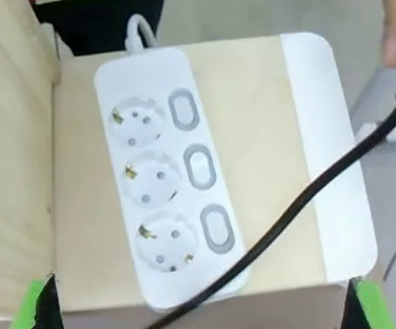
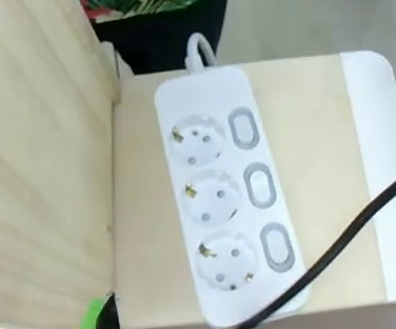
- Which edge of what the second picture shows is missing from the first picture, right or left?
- Left
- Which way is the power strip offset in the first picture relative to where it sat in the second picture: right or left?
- Left
